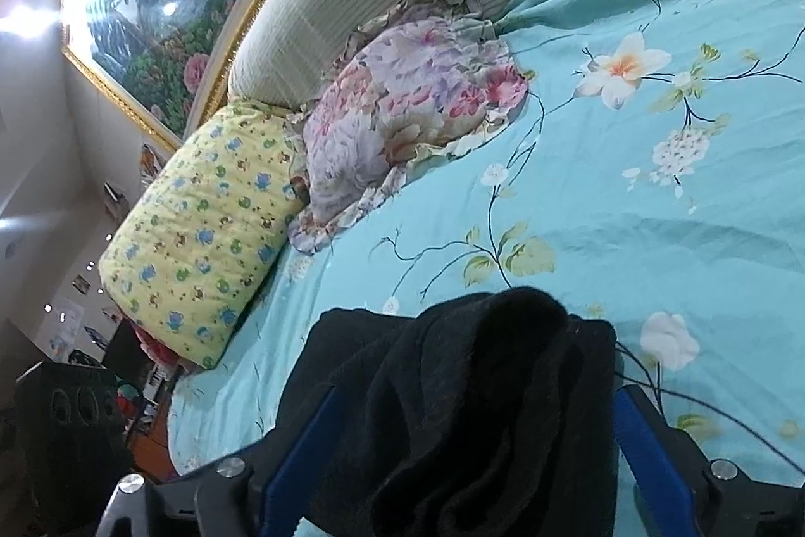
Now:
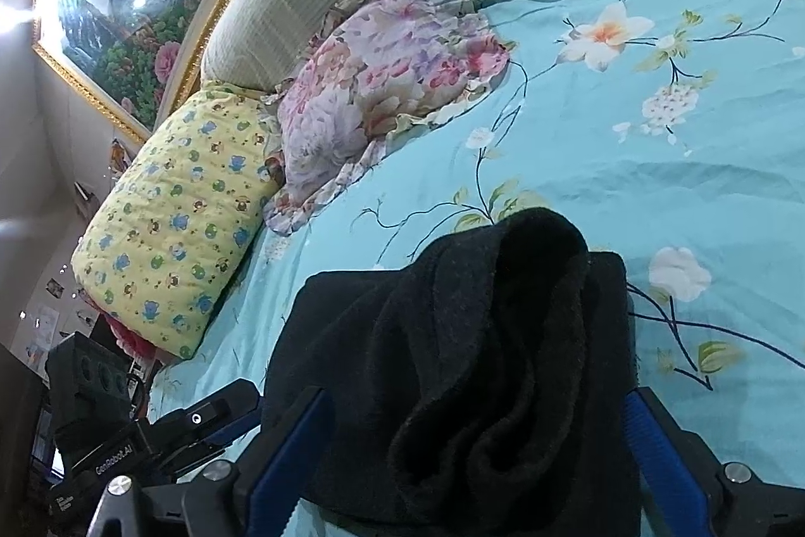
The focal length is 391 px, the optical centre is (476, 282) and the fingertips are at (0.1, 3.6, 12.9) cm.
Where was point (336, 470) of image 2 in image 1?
[331, 504]
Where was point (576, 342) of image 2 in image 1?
[551, 415]
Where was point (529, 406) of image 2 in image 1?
[501, 470]
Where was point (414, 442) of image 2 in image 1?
[391, 498]
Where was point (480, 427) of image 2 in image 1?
[451, 489]
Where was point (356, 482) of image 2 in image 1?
[347, 517]
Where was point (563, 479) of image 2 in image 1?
[530, 534]
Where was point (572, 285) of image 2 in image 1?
[551, 361]
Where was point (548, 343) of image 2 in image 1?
[525, 413]
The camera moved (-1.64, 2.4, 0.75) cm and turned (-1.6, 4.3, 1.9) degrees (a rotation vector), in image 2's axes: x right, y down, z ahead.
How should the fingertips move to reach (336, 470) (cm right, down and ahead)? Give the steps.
In image 1: (331, 504)
Lens distortion: too large to triangulate
Depth ≈ 16.8 cm
Right of the camera ≈ -6.9 cm
Down from the camera ≈ 9.3 cm
Offset = (right, down, depth) - fingertips = (-6.9, 9.3, 16.8) - (0.1, 3.6, 12.9) = (-7.0, 5.7, 3.9) cm
Between the fingers? no
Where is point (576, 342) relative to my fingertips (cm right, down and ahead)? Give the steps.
In image 1: (551, 415)
Lens distortion: too large to triangulate
Depth ≈ 13.4 cm
Right of the camera = (x - centre x) · depth / focal length = (576 - 476) · 13.4 / 391 = 3.4 cm
Down from the camera = (y - centre y) · depth / focal length = (342 - 282) · 13.4 / 391 = 2.1 cm
Offset = (right, down, depth) - fingertips = (3.4, 2.1, 13.4) - (0.1, 3.6, 12.9) = (3.3, -1.5, 0.5) cm
Between the fingers? maybe
